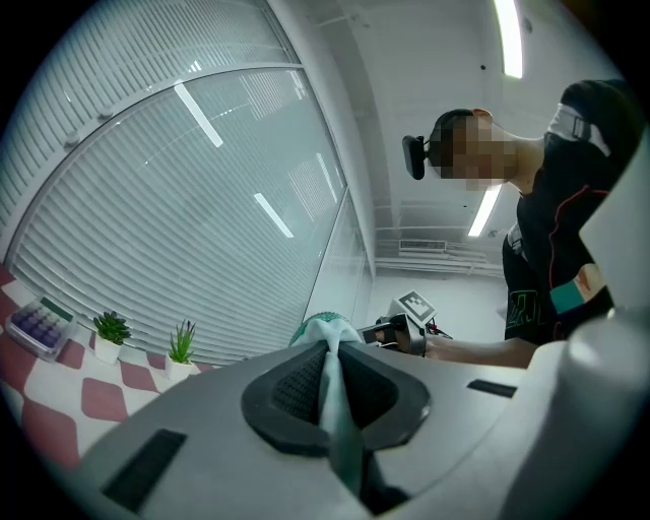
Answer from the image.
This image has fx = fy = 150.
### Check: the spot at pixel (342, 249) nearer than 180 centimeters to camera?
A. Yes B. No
A. Yes

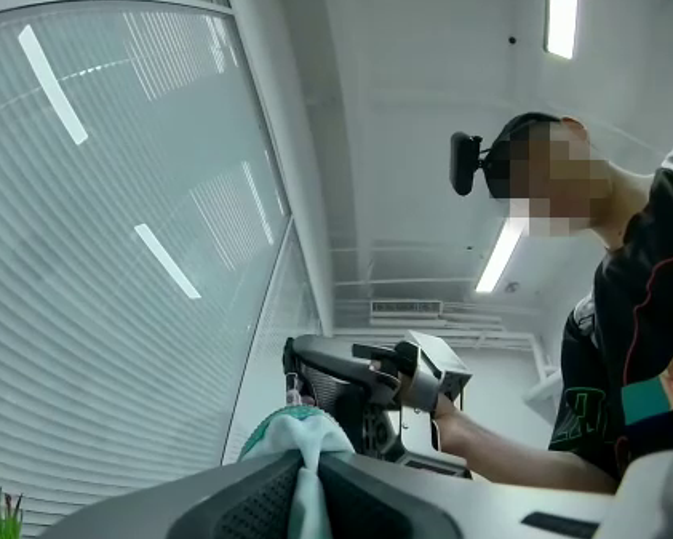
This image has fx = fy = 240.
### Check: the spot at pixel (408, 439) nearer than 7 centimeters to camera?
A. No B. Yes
A. No

